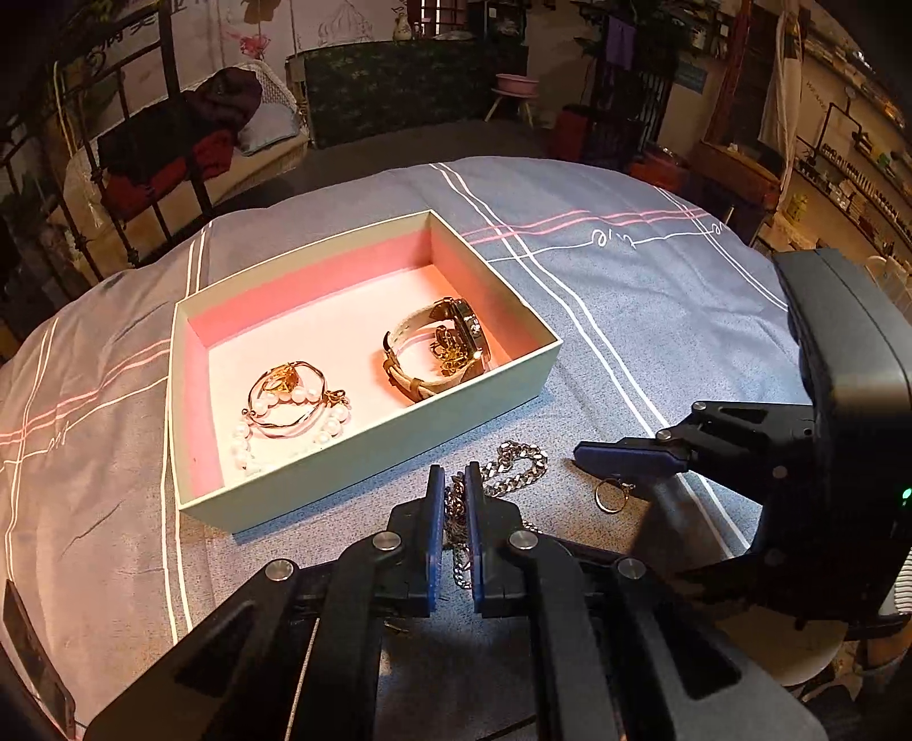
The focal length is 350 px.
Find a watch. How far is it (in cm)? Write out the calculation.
Pixel: (460, 348)
Opposite edges: (385, 370), (481, 328)
Apparent size = √((481 − 385)² + (370 − 328)²) = 105 px
Physical size ≈ 6.0 cm
Distance from the camera = focal length × physical size / apparent size = 350 × 6.0 / 105 = 20.0 cm
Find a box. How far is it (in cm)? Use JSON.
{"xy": [324, 302], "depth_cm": 24.5}
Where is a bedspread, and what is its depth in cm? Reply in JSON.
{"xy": [666, 314], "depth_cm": 25.5}
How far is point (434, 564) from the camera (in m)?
0.075
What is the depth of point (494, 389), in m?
0.169
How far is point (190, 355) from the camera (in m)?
0.184
